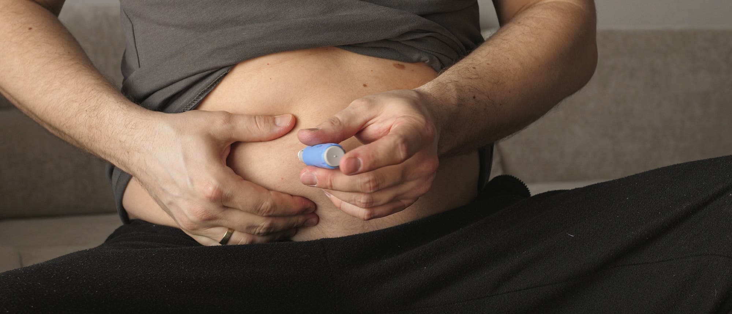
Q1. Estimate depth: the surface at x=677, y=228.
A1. 83.4 cm

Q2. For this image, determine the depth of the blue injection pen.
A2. 73.2 cm

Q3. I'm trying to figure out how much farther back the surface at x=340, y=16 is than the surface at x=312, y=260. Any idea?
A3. 13.6 cm

